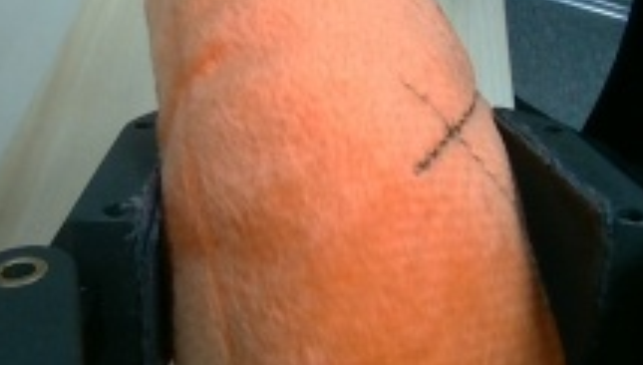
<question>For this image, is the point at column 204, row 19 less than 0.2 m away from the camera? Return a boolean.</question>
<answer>True</answer>
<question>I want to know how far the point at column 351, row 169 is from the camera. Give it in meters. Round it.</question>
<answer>0.07</answer>
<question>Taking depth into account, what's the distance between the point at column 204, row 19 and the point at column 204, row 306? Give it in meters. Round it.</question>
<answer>0.04</answer>
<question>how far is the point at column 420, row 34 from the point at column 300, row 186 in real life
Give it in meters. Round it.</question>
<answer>0.03</answer>
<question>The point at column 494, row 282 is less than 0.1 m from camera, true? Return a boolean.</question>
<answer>True</answer>
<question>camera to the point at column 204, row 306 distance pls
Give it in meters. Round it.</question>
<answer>0.08</answer>
